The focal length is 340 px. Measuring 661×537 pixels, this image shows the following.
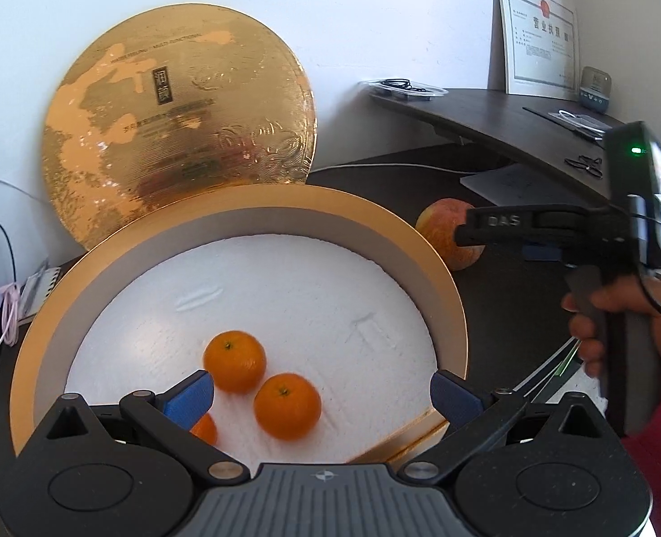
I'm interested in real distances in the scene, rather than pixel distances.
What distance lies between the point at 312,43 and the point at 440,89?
21.7 cm

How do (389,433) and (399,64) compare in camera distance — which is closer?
(389,433)

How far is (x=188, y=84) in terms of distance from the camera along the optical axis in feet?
1.099

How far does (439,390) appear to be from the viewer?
124 millimetres

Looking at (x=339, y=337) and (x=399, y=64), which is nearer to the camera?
(x=339, y=337)

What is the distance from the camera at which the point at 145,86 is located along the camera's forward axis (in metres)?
0.315

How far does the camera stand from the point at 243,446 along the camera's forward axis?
205mm

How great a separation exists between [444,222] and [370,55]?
370mm

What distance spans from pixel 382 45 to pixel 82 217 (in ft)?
1.775

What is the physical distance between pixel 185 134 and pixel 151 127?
0.144 feet

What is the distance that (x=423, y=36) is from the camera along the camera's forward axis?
1.655 ft

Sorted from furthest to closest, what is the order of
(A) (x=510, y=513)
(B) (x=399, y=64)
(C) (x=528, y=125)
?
(B) (x=399, y=64) → (C) (x=528, y=125) → (A) (x=510, y=513)

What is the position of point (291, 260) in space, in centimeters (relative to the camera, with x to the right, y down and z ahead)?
(-4.2, -0.9, 35.6)

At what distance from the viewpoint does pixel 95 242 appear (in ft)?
1.138

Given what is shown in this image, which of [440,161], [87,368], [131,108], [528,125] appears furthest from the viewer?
[440,161]

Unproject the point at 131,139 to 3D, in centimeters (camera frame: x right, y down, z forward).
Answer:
(-23.8, -16.0, 33.1)

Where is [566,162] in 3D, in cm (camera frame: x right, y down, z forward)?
(25.7, -12.1, 28.6)

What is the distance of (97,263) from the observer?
29.9cm

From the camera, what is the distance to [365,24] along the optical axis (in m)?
0.454

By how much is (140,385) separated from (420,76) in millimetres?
664

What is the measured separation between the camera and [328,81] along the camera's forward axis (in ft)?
1.624

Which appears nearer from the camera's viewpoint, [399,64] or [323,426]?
[323,426]

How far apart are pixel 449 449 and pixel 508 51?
0.814 metres
